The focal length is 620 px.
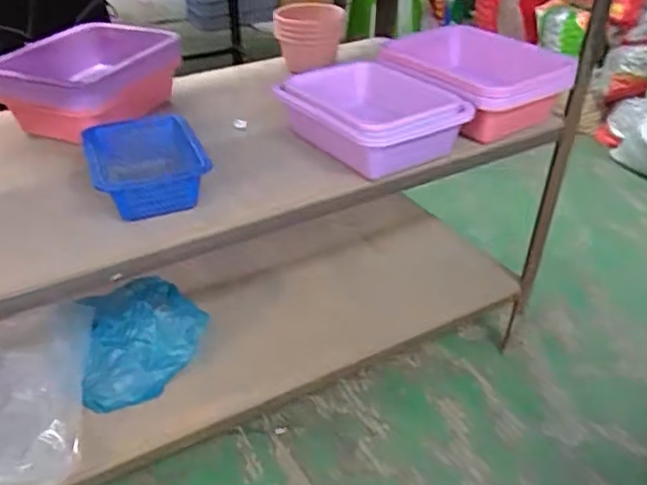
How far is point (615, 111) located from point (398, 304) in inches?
59.65

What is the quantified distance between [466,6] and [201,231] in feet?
7.218

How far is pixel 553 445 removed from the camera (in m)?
1.276

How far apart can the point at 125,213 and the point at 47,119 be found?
30.0 cm

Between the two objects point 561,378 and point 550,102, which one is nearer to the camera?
point 550,102

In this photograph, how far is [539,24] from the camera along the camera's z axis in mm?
2288

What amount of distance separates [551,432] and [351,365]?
18.48 inches

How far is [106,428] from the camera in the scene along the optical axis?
103.8cm

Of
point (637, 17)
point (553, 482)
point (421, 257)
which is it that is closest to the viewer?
point (553, 482)

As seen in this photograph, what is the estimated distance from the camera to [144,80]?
1.189 metres

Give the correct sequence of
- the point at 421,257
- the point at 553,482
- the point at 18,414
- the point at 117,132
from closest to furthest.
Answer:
1. the point at 117,132
2. the point at 18,414
3. the point at 553,482
4. the point at 421,257

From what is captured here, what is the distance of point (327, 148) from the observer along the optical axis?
3.210ft

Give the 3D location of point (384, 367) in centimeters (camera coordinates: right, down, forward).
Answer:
(13.9, 28.6, 142.5)

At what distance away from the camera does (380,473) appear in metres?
1.230

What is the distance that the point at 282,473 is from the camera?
1.226 meters

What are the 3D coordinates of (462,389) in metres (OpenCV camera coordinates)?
(0.311, 0.331, 1.400)

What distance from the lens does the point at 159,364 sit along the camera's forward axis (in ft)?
3.580

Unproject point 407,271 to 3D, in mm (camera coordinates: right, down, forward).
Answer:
(182, 63, 1345)

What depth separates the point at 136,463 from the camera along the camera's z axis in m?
1.039

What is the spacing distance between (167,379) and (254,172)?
0.397 meters

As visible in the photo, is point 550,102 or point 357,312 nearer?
point 550,102

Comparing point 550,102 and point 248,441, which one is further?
point 248,441

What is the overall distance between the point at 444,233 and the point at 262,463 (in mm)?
682
